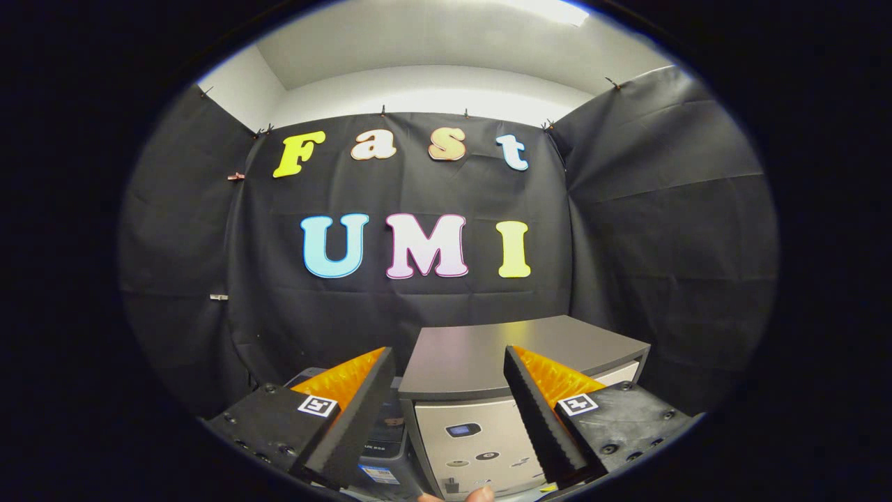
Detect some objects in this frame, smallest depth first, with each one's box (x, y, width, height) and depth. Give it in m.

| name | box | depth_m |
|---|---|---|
| black electronic device | [446, 423, 36, 15] | 0.192 |
| black curtain | [229, 113, 342, 270] | 0.801 |
| blue letter U | [300, 213, 69, 65] | 0.868 |
| yellow letter F | [273, 131, 52, 47] | 0.886 |
| pink letter A | [386, 213, 82, 66] | 0.989 |
| yellow letter I | [495, 221, 36, 56] | 1.020 |

